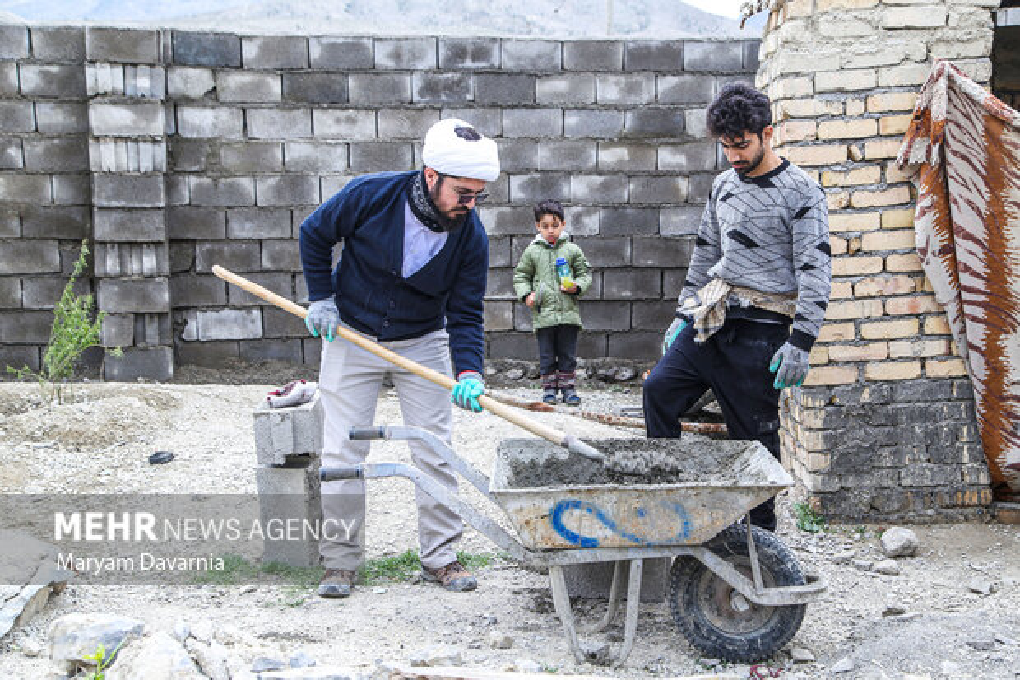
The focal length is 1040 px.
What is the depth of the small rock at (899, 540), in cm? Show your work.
Edges: (880, 542), (919, 542)
Real size ≈ 17.6 cm
Size in pixels = 919 − 880 = 39 px
Depth = focal length × real size ÷ size in pixels = 1040 × 17.6 ÷ 39 = 469.3 cm
